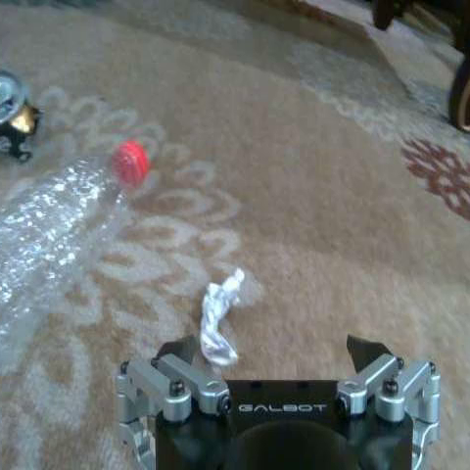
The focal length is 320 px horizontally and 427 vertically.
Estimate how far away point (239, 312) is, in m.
0.279
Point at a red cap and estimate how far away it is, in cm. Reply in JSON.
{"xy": [131, 164], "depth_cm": 30.1}
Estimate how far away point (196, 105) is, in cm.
48.5
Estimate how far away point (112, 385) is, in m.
0.216
